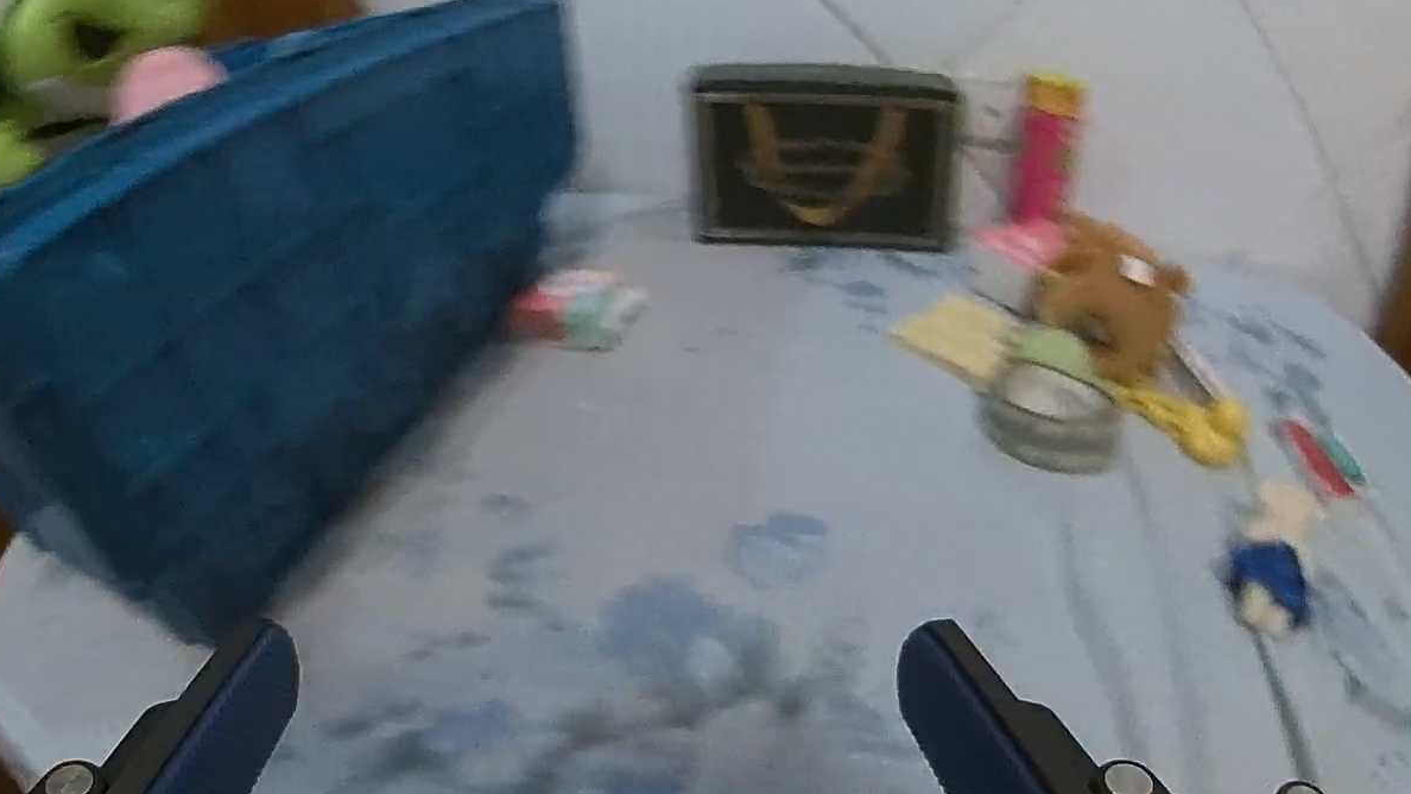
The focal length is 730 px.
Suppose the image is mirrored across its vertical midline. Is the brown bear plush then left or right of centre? left
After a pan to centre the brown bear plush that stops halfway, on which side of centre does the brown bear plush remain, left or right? right
